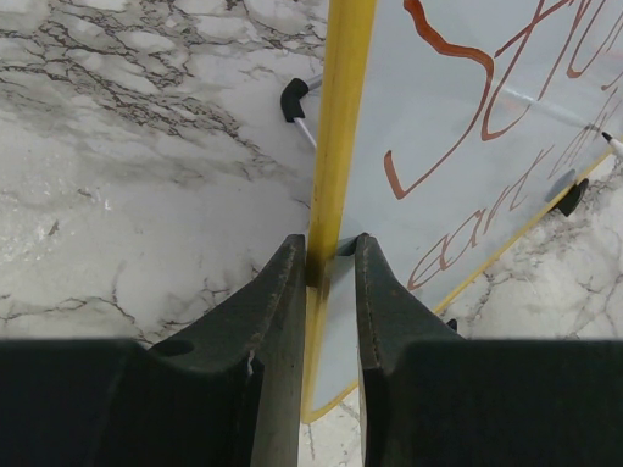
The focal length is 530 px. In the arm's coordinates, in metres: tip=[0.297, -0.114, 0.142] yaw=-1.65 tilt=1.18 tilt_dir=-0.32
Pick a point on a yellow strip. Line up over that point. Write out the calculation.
Yellow strip: at (328, 193)
Where the gripper would land: (205, 275)
Offset right in the image ≈ -0.018 m (as if seen from straight overhead; perspective puts the point's pixel right of the landing spot)
Offset up in the image ≈ 0.008 m
Image right, in the arm's axes = (cos(yaw), sin(yaw)) = (cos(-1.65), sin(-1.65)) = (-0.079, -0.997)
Image up, in the arm's axes = (-sin(yaw), cos(yaw)) = (0.997, -0.079)
Move = offset right · image right + offset up · image up = -0.018 · (-0.079, -0.997) + 0.008 · (0.997, -0.079) = (0.009, 0.017) m
Target = tip + move = (0.297, -0.114) + (0.009, 0.017) = (0.306, -0.097) m
Distance to move = √(0.009² + 0.017²) = 0.019 m
Already lined up (within 0.02 m)? 0.019 < 0.02, so yes
